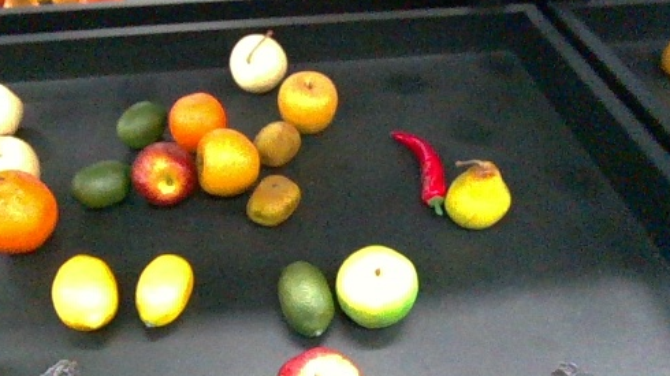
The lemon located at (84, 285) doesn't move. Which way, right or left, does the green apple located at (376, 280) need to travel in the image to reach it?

left

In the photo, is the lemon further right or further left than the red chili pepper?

left

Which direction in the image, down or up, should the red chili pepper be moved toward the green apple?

down

